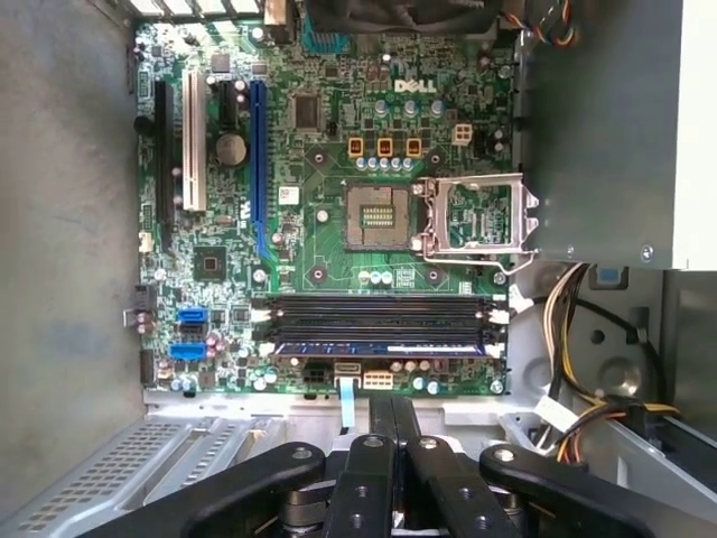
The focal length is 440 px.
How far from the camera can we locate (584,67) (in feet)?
0.683

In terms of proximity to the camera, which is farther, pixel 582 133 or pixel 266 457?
pixel 582 133

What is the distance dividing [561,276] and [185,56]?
0.923 ft

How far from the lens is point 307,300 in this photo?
289 millimetres

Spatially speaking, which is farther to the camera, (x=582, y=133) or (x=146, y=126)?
(x=146, y=126)

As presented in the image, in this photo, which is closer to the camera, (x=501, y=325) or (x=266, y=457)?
(x=266, y=457)

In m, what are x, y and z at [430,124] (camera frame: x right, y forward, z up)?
(0.046, 0.286, 0.096)

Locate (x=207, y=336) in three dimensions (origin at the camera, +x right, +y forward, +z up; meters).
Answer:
(-0.101, 0.295, -0.042)

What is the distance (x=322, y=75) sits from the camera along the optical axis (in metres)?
0.285

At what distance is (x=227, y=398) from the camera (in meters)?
0.311

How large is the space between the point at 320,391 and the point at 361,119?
18.2cm

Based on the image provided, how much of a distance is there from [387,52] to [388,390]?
0.722 ft

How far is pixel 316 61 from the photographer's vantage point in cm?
28.5

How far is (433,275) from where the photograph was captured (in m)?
0.291

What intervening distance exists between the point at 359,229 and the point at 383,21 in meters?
0.119

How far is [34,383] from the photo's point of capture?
209mm

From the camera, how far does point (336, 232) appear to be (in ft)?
0.955

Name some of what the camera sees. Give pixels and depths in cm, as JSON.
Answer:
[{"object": "ram", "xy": [382, 346], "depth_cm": 27.8}, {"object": "square CPU socket", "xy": [374, 216], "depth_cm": 28.9}, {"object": "green motherboard", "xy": [325, 223], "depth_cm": 29.1}]
